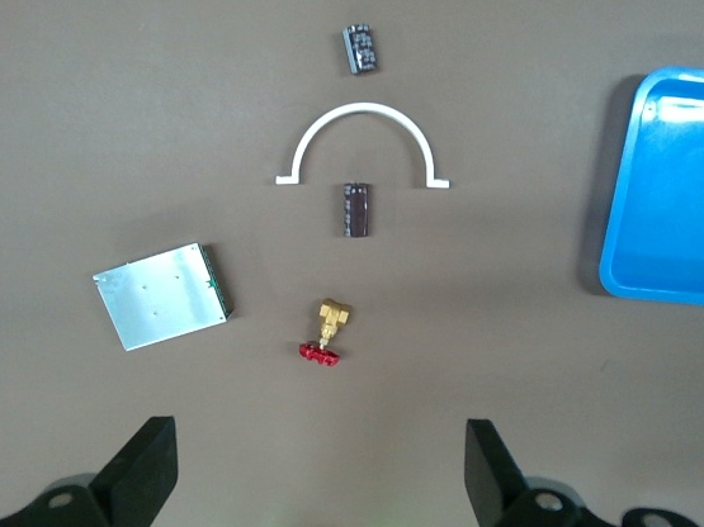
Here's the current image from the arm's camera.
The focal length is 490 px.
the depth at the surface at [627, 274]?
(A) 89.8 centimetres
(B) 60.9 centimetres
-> B
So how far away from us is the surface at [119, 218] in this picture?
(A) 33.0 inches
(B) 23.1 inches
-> B
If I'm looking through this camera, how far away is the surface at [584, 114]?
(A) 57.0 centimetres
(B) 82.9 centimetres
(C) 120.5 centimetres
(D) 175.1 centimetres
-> A
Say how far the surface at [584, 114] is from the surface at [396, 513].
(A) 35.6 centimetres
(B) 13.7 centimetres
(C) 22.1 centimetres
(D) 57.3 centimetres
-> D
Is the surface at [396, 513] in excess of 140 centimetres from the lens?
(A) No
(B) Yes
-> A
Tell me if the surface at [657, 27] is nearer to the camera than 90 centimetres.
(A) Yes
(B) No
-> A
